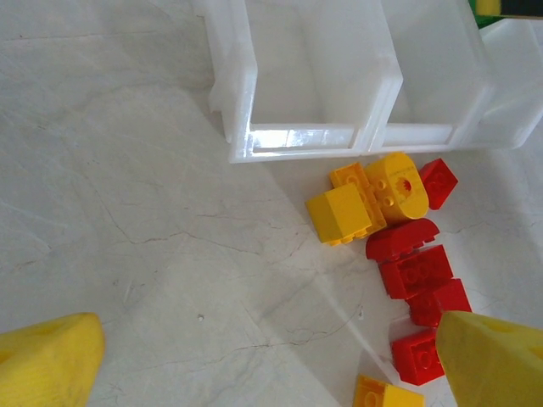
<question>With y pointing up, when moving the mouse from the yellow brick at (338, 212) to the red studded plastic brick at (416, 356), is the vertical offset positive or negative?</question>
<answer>Negative.</answer>
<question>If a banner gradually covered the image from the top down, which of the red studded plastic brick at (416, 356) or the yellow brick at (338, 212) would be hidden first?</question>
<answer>The yellow brick.</answer>
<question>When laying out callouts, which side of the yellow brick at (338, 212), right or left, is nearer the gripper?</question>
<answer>Left.</answer>
